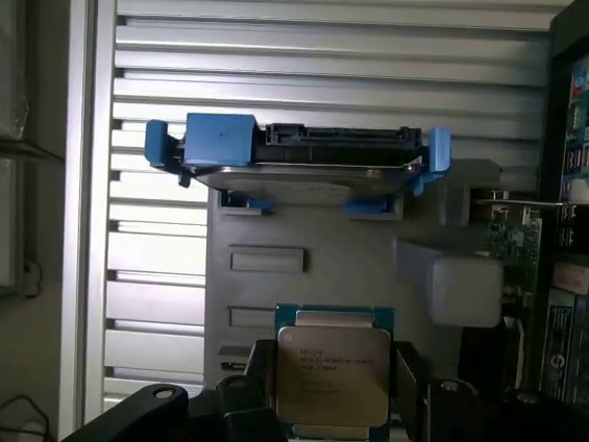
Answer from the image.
| cpu (x, y) | (334, 369) |
| pixel (294, 90) z distance from camera | 12.4 in |
| estimated 3D distance, pixel (561, 134) to pixel (240, 59) | 9.3 in |
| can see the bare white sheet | false |
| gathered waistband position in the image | not in view |
| sensor-to-grey moulded parts holder at (321, 264) distance | 12.1 in |
